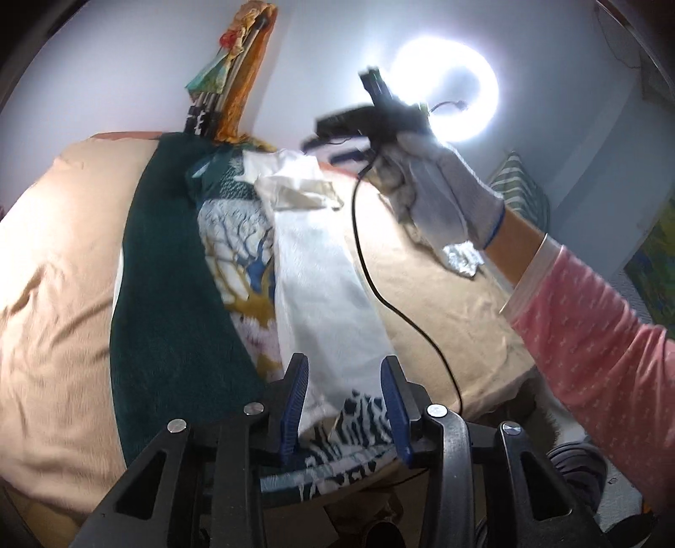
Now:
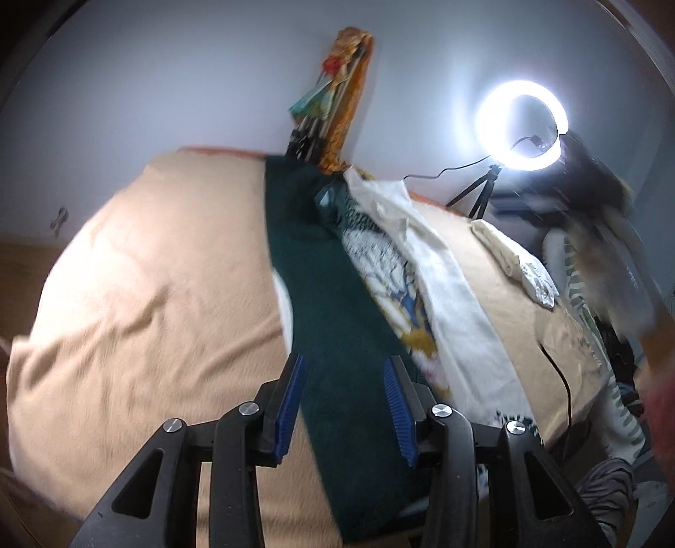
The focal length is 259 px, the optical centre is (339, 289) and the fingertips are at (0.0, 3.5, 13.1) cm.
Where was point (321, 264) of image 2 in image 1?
[167, 234]
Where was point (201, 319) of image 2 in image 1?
[60, 293]
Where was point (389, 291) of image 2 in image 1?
[236, 257]
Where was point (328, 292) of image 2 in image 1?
[161, 260]
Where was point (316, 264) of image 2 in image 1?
[160, 235]
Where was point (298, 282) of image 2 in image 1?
[138, 253]
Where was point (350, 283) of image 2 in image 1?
[190, 251]
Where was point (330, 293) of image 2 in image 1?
[163, 261]
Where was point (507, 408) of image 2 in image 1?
[372, 387]
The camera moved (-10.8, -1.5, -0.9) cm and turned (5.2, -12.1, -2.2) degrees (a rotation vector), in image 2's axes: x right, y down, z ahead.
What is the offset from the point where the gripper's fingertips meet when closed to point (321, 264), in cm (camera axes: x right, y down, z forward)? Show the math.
In image 1: (167, 234)
Lens distortion: too large to triangulate
Estimated depth ≈ 26.6 cm
Right of the camera = (x − centre x) × depth / focal length = (321 − 339) × 26.6 / 259 = -1.8 cm
Down from the camera = (y − centre y) × depth / focal length = (264 − 289) × 26.6 / 259 = -2.6 cm
Offset = (right, down, depth) − fingertips = (-1.8, -2.6, 26.6) − (0.0, 3.5, 13.1) = (-1.8, -6.1, 13.5) cm
Would closing now pinch that exact spot? no
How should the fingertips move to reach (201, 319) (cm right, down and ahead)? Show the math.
In image 1: (60, 293)
Lens distortion: too large to triangulate
Estimated depth ≈ 18.3 cm
Right of the camera ≈ -11.0 cm
Down from the camera ≈ 2.3 cm
Offset = (right, down, depth) − fingertips = (-11.0, 2.3, 18.3) − (0.0, 3.5, 13.1) = (-11.0, -1.2, 5.2) cm
Would closing now pinch that exact spot? no
